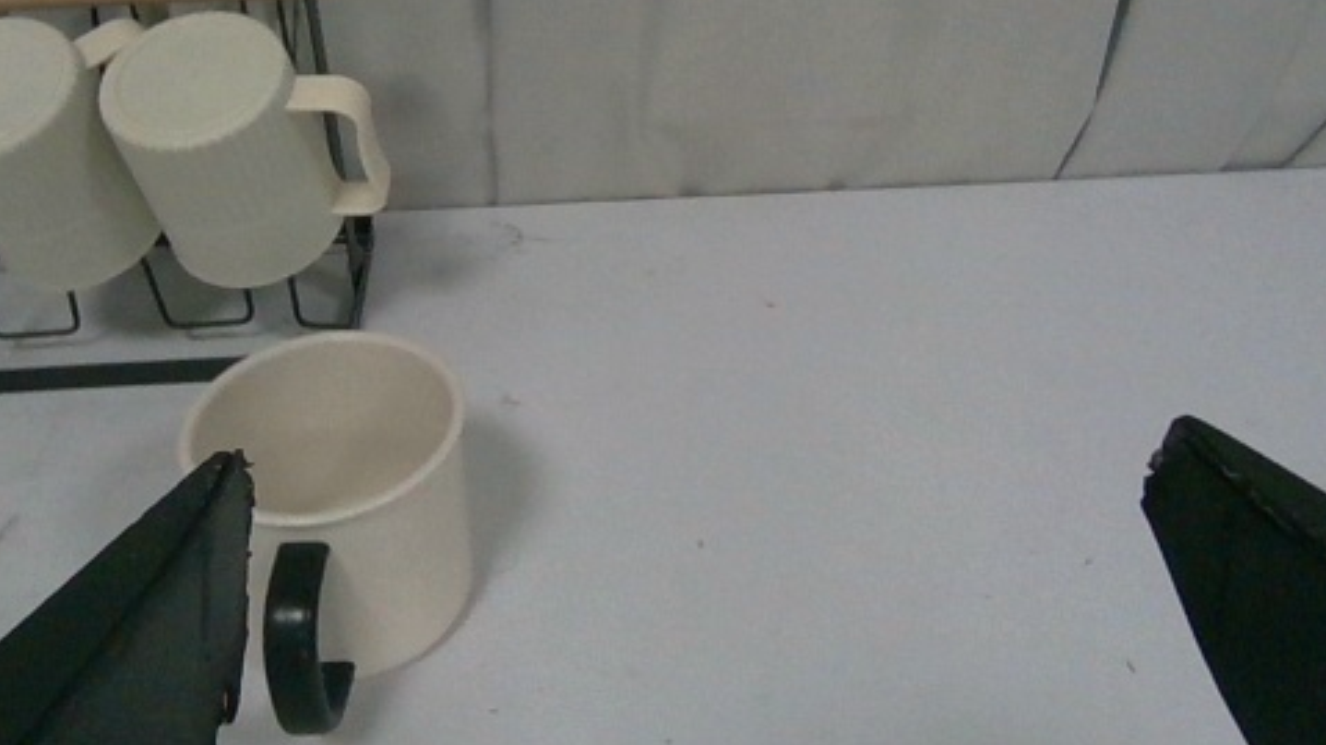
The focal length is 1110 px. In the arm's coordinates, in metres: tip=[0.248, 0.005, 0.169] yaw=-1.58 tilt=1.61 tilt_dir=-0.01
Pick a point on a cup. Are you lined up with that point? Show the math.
Cup: pixel (347, 419)
Where the gripper would land if lowered vertically: below the image
Gap right in the image ≈ -0.097 m
Gap up in the image ≈ 0.256 m
Image right, in the arm's axes = (cos(yaw), sin(yaw)) = (cos(-1.58), sin(-1.58)) = (-0.009, -1.000)
Image up, in the arm's axes = (-sin(yaw), cos(yaw)) = (1.000, -0.009)
Move = gap right × image right + gap up × image up = -0.097 × (-0.009, -1.000) + 0.256 × (1.000, -0.009) = (0.257, 0.095) m
Goal = tip + move = (0.248, 0.005) + (0.257, 0.095) = (0.505, 0.100) m
Length of the move = √(0.257² + 0.095²) = 0.274 m
Lined up (within 0.02 m)? 0.274 ≥ 0.02, so no
